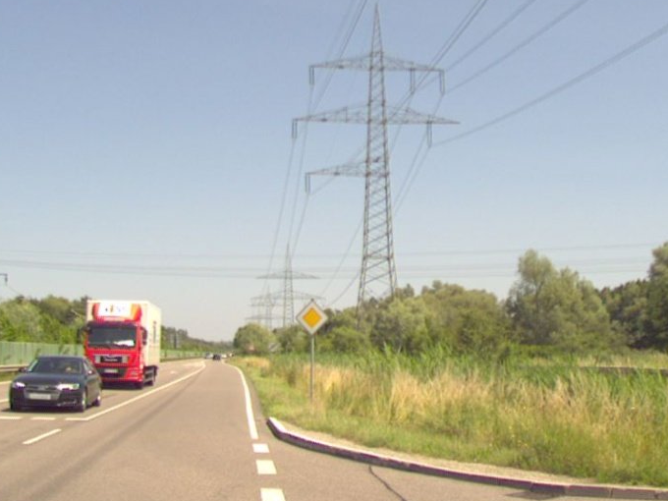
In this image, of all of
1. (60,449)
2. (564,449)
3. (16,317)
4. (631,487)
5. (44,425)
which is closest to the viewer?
(631,487)

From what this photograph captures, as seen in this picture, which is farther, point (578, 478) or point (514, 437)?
point (514, 437)

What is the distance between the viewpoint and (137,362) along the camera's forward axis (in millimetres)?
39014

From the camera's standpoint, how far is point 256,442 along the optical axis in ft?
59.4

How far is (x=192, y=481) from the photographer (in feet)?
38.7

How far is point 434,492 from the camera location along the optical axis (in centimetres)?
1121

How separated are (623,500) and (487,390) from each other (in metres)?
7.42

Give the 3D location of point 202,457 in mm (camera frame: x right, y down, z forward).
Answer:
(-2011, 3087, 14865)

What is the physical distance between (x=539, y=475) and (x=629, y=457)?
3.84 ft

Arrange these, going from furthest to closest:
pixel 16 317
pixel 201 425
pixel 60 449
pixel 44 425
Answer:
1. pixel 16 317
2. pixel 201 425
3. pixel 44 425
4. pixel 60 449

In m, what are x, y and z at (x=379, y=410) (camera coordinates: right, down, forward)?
(0.97, 3.33, 20.77)

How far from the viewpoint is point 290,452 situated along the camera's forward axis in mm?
16210

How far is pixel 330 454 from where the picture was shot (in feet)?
49.7

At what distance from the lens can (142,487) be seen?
11.3m

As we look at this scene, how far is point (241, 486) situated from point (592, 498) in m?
4.06

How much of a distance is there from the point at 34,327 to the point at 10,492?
2552 inches

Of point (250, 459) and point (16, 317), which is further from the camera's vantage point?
point (16, 317)

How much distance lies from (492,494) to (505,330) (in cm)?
3806

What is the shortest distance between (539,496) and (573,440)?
1789mm

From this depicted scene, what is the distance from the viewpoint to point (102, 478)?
12.1 metres

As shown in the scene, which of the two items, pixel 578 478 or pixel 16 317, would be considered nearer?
pixel 578 478

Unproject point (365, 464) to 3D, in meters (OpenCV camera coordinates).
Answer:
(0.46, 3.03, 14.06)

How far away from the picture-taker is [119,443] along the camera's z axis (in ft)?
55.6
